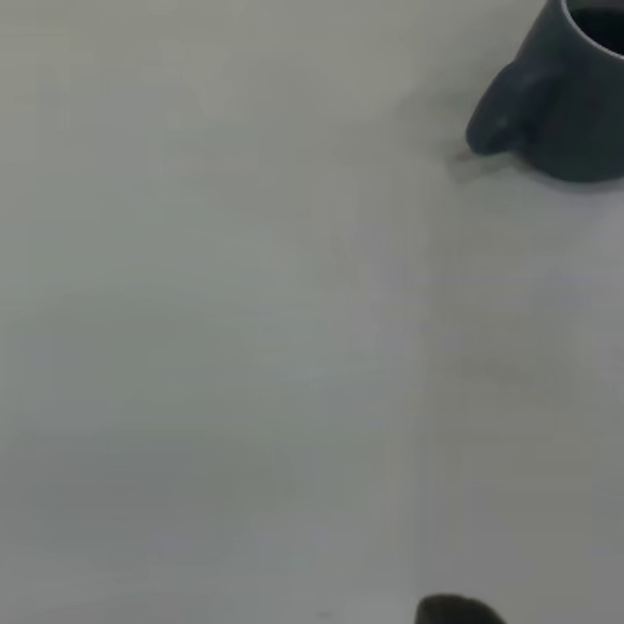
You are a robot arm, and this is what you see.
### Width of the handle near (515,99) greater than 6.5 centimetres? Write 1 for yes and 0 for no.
0

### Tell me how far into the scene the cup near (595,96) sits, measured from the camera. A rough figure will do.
52 centimetres.

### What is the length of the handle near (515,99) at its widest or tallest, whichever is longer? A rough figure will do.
6 centimetres.

